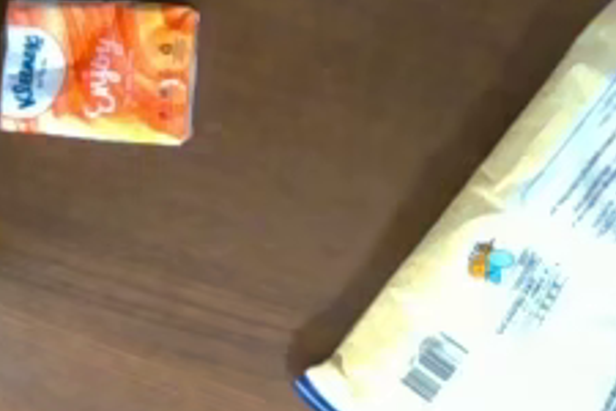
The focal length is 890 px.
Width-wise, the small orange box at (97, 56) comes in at 2.0 inches.
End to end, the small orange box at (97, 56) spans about 3.0 inches.
